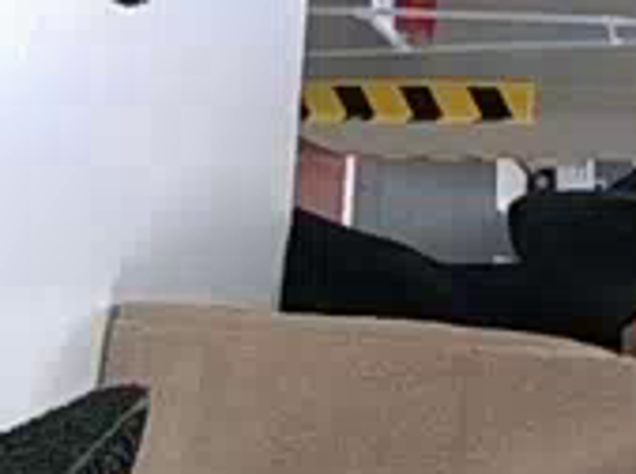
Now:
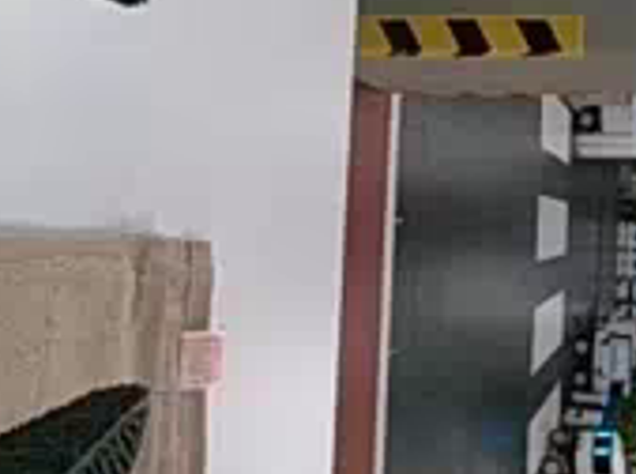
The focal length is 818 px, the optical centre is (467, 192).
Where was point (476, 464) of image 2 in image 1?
out of view
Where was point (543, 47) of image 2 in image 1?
[494, 113]
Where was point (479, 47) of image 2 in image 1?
[432, 112]
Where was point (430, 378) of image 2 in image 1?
hidden
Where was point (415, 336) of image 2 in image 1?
hidden
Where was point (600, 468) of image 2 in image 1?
out of view
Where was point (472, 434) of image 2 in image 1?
out of view
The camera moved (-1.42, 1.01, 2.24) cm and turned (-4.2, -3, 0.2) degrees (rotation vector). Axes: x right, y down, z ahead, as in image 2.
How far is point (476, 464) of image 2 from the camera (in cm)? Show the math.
Match in image 1: out of view, so can't triangulate
Depth by eye ~ 475.8 cm
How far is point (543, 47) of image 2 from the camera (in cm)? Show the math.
Match in image 1: (494, 113)
Lens distortion: small
Without the rotation = (494, 113) rotated by (4.2, 3, -0.2) degrees = (537, 51)
Shift in x = 537 - 543 = -6 px, too small to triangulate
Depth by eye ~ 210.8 cm
